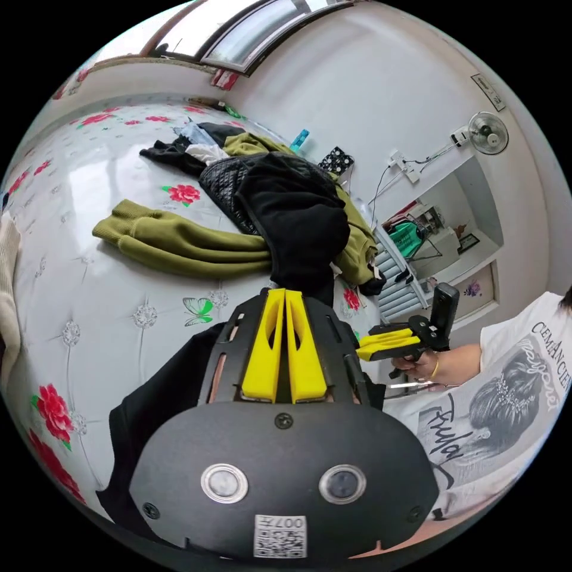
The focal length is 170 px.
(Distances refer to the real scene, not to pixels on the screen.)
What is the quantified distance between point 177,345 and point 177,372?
5.2 cm

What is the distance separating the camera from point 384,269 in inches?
78.87

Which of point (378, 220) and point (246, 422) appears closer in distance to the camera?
point (246, 422)

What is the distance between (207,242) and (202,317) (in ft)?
0.485

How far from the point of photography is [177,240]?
10.25 inches

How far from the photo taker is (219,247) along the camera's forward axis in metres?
0.326

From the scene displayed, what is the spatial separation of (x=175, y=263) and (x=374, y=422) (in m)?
0.332

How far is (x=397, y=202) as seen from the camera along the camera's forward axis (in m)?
1.523

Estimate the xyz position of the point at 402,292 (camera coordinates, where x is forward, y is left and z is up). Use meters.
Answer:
(2.143, -1.693, -0.035)

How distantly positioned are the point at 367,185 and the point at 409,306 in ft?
6.199

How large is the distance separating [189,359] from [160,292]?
0.439 ft

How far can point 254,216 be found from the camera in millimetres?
422

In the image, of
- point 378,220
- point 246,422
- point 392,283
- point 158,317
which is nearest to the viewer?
point 246,422

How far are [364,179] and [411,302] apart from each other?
6.179ft

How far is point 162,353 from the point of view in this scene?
0.697ft

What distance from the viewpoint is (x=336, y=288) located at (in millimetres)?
595

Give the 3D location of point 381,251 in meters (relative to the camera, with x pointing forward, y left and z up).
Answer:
(1.859, -1.160, 0.480)

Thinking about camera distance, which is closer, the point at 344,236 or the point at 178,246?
the point at 178,246

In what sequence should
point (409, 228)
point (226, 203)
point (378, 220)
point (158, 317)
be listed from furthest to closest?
point (409, 228) → point (378, 220) → point (226, 203) → point (158, 317)

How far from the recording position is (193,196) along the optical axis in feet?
1.265

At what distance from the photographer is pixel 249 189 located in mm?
445

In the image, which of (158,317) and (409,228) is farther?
(409,228)

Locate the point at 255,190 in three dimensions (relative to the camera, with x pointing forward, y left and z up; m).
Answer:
(0.452, 0.100, 0.302)
